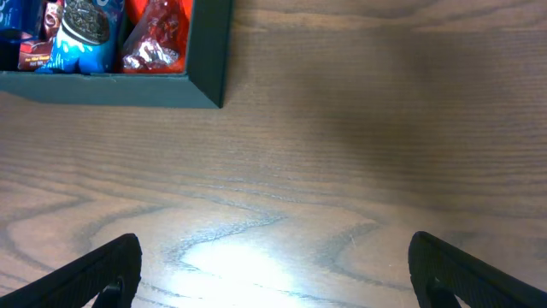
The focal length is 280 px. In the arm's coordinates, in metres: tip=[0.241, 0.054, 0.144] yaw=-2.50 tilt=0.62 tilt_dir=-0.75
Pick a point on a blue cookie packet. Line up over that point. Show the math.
Blue cookie packet: pixel (84, 44)
Where the gripper would land: (293, 222)
Offset right in the image ≈ -0.160 m
Offset up in the image ≈ 0.140 m
Image right, in the arm's axes = (cos(yaw), sin(yaw)) = (cos(-2.50), sin(-2.50)) = (-0.801, -0.598)
Image up, in the arm's axes = (-sin(yaw), cos(yaw)) = (0.598, -0.801)
Move = offset right × image right + offset up × image up = -0.160 × (-0.801, -0.598) + 0.140 × (0.598, -0.801) = (0.212, -0.016) m
Target = tip + move = (0.241, 0.054) + (0.212, -0.016) = (0.453, 0.038) m
Length of the move = √(0.212² + (-0.016)²) = 0.213 m
Lined up before the move (within 0.02 m)? 0.213 ≥ 0.02, so no
